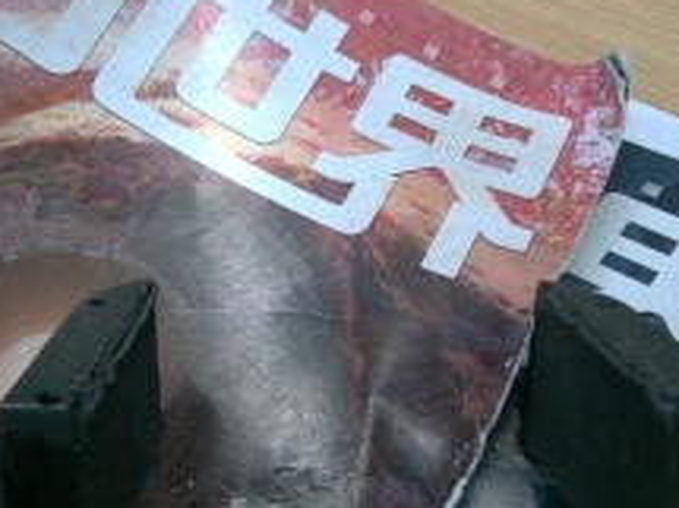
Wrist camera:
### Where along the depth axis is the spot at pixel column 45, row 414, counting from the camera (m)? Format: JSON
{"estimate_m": 0.061}

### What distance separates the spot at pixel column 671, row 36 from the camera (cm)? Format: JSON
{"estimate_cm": 19.3}

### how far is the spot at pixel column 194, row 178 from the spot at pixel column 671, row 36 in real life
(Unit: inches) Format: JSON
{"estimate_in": 5.7}

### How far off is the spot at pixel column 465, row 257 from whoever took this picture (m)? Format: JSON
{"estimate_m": 0.100}

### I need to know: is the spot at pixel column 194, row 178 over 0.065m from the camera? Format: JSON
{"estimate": true}

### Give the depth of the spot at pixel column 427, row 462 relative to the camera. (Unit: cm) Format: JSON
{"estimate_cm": 8.8}

